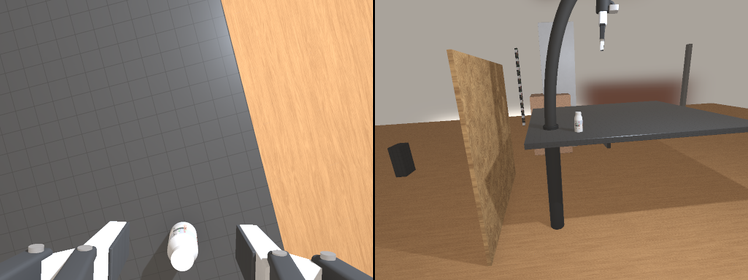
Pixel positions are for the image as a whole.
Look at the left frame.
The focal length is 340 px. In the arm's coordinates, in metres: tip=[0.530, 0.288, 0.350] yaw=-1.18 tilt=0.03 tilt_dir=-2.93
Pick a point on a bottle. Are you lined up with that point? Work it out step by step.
Bottle: at (182, 246)
Spot straight below the gripper: (186, 160)
Error right in the image ≈ -0.001 m
Error up in the image ≈ -0.105 m
Image right, in the arm's axes = (cos(yaw), sin(yaw)) = (cos(-1.18), sin(-1.18)) = (0.381, -0.925)
Image up, in the arm's axes = (-sin(yaw), cos(yaw)) = (0.925, 0.381)
Move = error right · image right + error up · image up = -0.001 · (0.381, -0.925) + (-0.105) · (0.925, 0.381) = (-0.098, -0.039) m
Target = tip + move = (0.530, 0.288) + (-0.098, -0.039) = (0.432, 0.249) m
Distance to move = √((-0.098)² + (-0.039)²) = 0.105 m
Lined up (within 0.02 m)? 0.105 ≥ 0.02, so no
